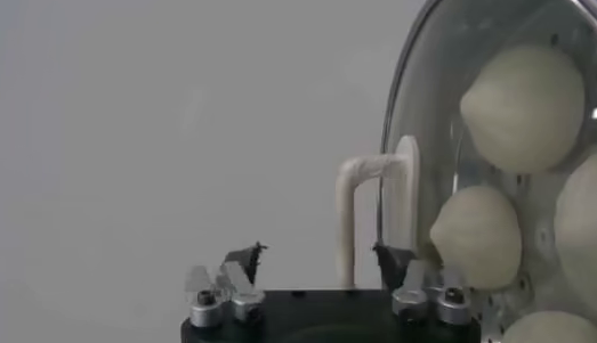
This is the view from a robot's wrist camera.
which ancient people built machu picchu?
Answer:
the inca
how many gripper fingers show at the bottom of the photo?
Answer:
two
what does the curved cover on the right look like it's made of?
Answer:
glass or clear plastic
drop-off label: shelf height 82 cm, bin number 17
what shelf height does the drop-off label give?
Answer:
82 cm
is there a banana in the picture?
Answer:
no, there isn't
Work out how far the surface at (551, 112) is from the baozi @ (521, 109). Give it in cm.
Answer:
Approximately 1.7 centimeters.
